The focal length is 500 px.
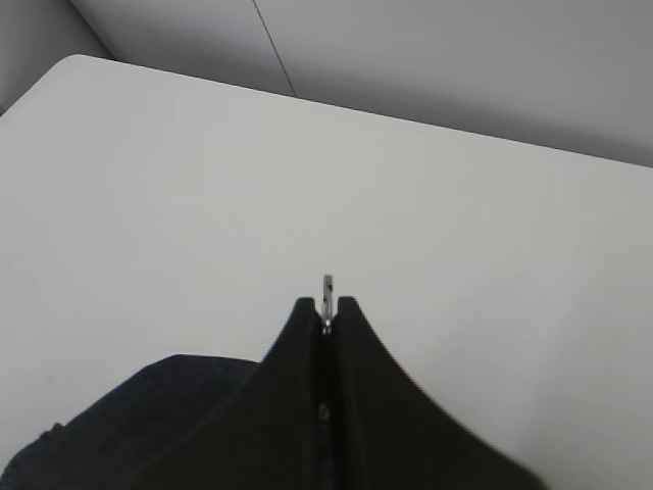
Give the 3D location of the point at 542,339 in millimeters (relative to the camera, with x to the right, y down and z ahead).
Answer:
(127, 67, 301)

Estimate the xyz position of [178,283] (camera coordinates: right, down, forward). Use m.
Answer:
(-0.122, 0.046, 0.408)

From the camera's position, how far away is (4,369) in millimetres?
411

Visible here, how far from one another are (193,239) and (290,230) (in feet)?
0.293

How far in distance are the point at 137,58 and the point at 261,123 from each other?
0.383m

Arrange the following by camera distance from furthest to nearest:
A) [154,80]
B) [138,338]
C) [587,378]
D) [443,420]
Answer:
[154,80]
[138,338]
[587,378]
[443,420]

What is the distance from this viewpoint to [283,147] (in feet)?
1.516

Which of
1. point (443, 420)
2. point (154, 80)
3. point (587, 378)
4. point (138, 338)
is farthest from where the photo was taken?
point (154, 80)

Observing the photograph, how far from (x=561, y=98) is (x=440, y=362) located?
0.208 m

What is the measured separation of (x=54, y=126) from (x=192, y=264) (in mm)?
316

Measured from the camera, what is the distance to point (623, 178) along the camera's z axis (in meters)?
0.344

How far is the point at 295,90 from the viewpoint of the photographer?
563 millimetres

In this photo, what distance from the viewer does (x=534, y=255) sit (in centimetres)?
33.2

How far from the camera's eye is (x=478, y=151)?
0.394 meters

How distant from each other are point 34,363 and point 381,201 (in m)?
0.307

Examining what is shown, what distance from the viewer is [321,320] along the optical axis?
0.104 metres

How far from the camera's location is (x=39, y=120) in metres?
0.613

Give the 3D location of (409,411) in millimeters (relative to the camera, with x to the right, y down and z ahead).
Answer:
(12, 27, 73)

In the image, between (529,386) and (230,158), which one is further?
(230,158)

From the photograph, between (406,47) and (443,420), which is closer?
(443,420)

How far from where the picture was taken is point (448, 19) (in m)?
0.361

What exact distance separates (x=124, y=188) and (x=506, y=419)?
39.5 cm

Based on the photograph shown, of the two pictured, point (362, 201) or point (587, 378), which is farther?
point (362, 201)
